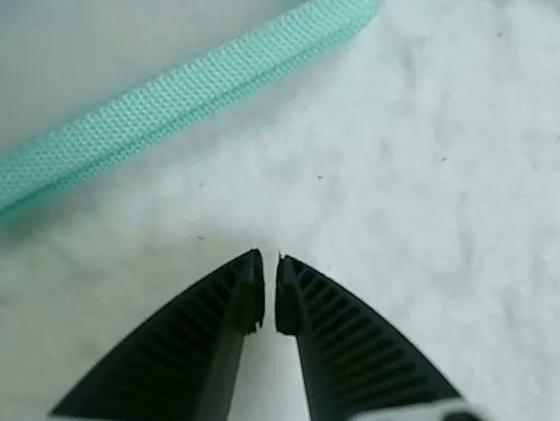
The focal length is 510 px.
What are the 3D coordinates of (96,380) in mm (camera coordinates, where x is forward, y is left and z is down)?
(94, 33, 31)

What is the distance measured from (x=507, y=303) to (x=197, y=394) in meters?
0.104

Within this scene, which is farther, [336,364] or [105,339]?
[105,339]

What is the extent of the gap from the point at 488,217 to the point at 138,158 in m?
0.112

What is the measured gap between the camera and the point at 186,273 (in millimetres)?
157

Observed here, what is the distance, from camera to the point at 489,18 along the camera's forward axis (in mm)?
161

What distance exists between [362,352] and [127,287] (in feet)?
0.277

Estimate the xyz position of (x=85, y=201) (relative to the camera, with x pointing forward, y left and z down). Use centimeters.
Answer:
(16.3, 6.1, -0.3)

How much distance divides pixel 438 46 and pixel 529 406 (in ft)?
0.373

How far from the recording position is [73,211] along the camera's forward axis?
0.163 meters

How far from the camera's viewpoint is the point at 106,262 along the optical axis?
15.9 centimetres

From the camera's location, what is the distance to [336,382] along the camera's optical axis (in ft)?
0.309

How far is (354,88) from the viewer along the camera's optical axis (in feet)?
0.524

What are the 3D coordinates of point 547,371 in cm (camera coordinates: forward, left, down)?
(14.7, -7.9, 4.8)

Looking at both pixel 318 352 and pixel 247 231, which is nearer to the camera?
pixel 318 352

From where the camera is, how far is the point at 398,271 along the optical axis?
156 mm

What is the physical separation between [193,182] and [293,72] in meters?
0.047

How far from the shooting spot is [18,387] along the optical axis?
155 millimetres

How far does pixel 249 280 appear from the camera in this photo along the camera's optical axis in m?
0.123

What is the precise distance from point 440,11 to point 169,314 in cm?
12.5

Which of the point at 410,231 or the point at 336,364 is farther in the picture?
the point at 410,231
